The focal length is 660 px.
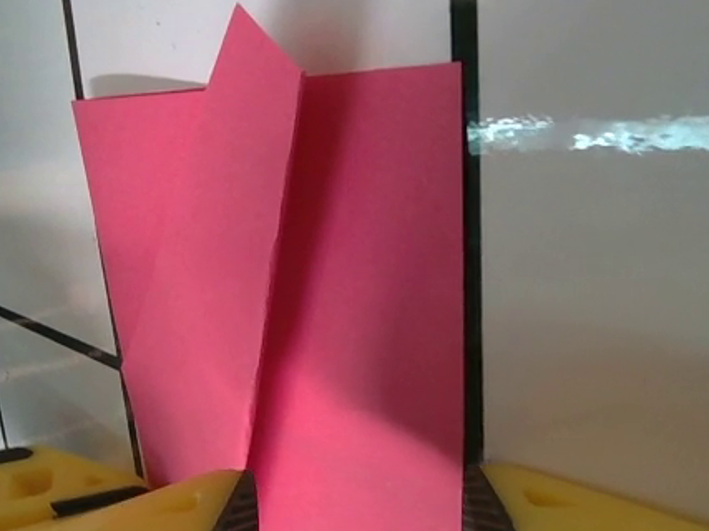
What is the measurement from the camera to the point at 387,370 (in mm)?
99

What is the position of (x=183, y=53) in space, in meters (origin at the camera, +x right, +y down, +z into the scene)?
(-0.031, -0.038, 0.116)

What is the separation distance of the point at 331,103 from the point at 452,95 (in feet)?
0.07

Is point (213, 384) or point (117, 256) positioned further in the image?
point (117, 256)

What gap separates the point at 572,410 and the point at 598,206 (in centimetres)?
2.6

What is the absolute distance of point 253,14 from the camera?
0.10 meters

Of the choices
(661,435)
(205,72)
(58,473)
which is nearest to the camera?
(661,435)

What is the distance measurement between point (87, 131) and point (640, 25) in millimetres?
111

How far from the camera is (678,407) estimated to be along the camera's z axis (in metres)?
0.07

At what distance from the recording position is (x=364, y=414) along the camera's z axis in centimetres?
10.5

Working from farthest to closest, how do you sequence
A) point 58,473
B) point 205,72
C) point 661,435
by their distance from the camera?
point 58,473 > point 205,72 > point 661,435

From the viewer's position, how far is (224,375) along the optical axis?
0.401 ft

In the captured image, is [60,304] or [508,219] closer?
[508,219]

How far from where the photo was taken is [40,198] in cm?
17.1

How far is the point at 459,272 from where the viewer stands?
0.09m

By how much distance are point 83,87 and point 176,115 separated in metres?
0.04

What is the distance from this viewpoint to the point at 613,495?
7.8 cm

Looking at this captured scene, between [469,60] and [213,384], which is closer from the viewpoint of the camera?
[469,60]

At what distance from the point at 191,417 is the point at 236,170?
0.187ft

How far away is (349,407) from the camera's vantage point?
107 mm

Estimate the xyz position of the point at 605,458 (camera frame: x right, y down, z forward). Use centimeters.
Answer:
(3.0, 2.3, 8.0)

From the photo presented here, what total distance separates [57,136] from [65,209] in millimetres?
18

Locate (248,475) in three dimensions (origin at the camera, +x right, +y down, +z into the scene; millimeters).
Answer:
(-15, 30, 94)
